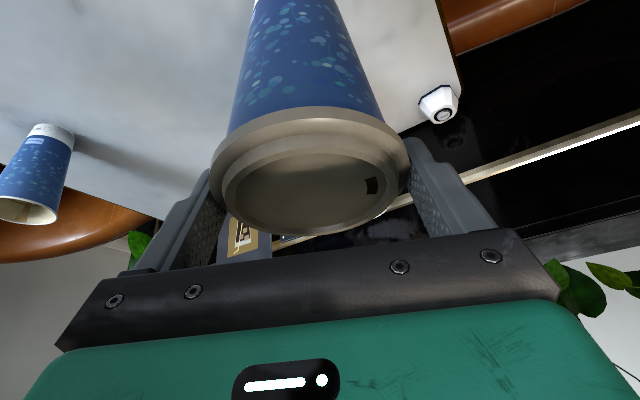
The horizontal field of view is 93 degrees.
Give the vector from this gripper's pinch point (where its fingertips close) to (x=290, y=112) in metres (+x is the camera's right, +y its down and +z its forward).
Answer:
(-0.006, -0.014, -0.056)

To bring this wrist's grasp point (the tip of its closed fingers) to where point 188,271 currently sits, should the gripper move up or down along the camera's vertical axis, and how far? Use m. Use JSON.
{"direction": "down", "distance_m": 0.036}

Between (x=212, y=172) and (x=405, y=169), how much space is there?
83 mm

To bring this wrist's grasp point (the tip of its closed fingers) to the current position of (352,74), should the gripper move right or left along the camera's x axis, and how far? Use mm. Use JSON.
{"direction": "right", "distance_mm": 19}

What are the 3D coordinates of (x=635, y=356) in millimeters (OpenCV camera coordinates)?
(2887, 1432, 2799)

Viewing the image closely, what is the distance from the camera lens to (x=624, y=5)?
487 millimetres

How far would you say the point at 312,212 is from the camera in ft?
0.52

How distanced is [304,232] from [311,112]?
0.08m

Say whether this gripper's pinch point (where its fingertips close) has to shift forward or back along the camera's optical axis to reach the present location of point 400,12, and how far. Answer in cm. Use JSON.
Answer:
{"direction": "forward", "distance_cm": 24.8}

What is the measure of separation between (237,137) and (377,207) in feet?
0.26

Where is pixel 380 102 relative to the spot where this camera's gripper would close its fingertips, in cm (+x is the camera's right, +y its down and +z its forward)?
(11.3, -15.8, 38.3)

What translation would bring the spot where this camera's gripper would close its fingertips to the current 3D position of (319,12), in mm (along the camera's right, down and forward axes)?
(4, -84, 0)

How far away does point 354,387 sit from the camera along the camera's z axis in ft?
0.17

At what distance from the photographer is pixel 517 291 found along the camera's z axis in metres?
0.06

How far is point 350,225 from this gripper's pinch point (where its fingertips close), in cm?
3.8

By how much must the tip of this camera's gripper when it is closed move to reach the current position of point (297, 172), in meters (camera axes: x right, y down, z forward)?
(-0.005, 0.005, -0.038)

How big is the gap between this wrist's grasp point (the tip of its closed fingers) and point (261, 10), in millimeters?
98

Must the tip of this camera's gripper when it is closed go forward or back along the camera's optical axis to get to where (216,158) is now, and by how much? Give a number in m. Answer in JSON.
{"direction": "back", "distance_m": 0.044}

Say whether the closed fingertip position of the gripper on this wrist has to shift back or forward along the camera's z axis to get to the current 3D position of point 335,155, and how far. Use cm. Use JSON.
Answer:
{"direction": "back", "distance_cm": 4.5}

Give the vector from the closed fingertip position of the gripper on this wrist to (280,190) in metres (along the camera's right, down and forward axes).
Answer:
(-0.013, 0.012, -0.027)
